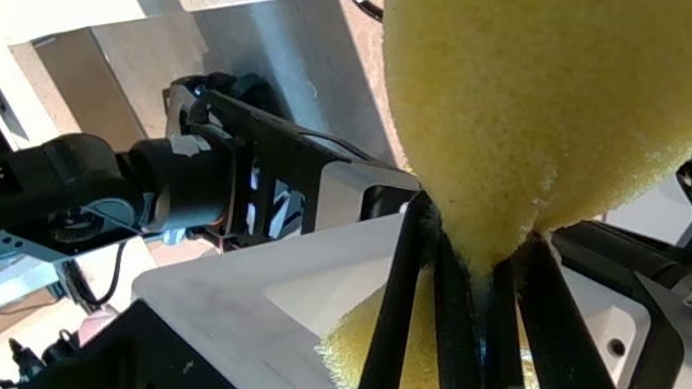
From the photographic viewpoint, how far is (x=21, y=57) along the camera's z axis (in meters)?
1.30

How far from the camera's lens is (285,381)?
0.947 feet

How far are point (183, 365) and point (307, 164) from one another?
34.8 cm

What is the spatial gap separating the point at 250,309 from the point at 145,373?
0.06 meters

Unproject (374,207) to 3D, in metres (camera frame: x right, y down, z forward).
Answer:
(0.023, 0.010, 0.561)

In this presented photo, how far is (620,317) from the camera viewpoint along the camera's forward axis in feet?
1.35

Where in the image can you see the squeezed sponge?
[561,38]

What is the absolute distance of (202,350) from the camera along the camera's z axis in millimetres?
307

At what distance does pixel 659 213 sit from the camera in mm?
1203

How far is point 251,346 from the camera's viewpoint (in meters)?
0.31

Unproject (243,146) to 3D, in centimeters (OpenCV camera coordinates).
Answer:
(-9.9, -4.6, 69.5)

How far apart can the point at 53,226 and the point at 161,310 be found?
0.31m

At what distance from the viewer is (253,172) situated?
0.70m

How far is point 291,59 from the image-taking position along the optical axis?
2.86 meters
